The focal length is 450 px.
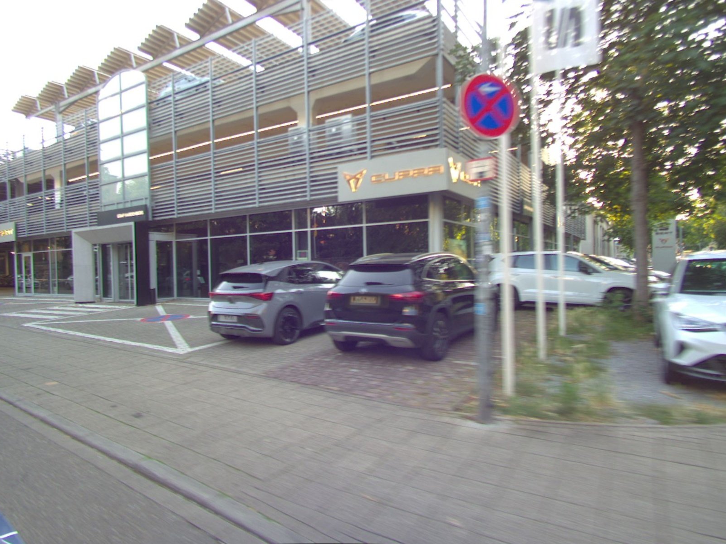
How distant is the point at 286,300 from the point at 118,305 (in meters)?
13.0

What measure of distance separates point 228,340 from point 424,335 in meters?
4.51

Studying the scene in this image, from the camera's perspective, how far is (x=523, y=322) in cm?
1045

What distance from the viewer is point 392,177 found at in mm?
11904

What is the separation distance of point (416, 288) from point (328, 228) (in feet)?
26.4

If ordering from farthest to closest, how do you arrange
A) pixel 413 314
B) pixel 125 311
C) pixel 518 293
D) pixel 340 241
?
pixel 340 241
pixel 125 311
pixel 518 293
pixel 413 314

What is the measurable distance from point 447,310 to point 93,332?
9.33m

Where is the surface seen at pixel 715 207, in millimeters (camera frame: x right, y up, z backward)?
(14001, 2505, -19130)

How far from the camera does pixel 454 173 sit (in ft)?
38.1

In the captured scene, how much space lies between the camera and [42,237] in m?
23.7

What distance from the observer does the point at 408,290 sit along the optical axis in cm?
634

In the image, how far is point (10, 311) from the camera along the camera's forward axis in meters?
18.1

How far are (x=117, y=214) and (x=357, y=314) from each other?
15294 millimetres

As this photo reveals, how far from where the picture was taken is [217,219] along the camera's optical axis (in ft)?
54.9

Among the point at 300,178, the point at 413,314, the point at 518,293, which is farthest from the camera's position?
the point at 300,178

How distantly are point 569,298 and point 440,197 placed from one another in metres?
4.08

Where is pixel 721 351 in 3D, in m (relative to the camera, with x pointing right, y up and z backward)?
(3.53, -0.76, -4.74)

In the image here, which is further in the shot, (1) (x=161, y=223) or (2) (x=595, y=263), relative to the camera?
(1) (x=161, y=223)

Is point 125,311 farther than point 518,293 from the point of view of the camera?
Yes

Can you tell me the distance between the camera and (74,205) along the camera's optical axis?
20.4 m

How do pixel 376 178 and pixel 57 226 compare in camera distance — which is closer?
pixel 376 178

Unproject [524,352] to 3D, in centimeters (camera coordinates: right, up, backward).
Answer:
(242, -118, -703)

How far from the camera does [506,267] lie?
1246 cm
